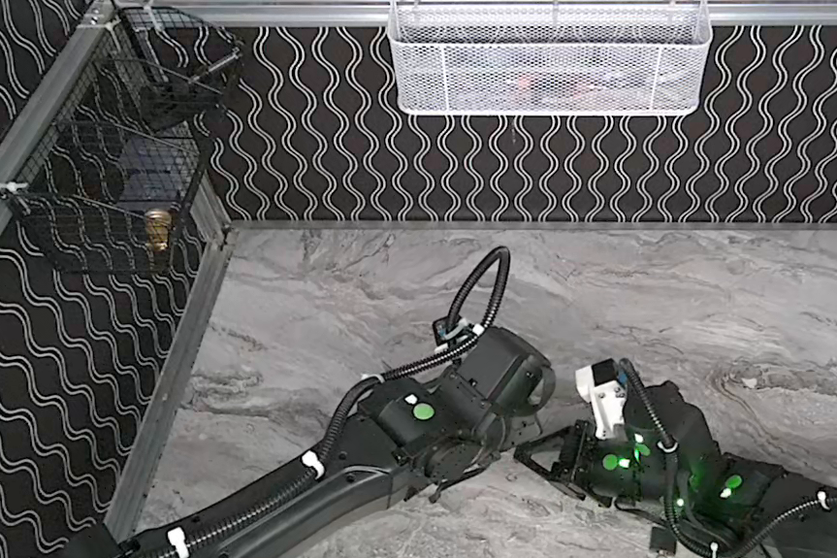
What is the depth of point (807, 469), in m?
0.956
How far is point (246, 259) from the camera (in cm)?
118.1
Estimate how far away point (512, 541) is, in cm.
89.0
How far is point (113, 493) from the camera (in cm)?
97.5
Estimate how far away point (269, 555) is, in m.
0.466
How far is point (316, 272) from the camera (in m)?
1.164
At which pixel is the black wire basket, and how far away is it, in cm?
(108, 181), 94.8 cm
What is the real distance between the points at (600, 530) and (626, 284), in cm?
40.4
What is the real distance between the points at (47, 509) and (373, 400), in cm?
54.3
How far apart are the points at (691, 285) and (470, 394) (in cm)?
63.9
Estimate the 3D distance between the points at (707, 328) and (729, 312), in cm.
4.3
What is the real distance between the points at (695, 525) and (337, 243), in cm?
79.2
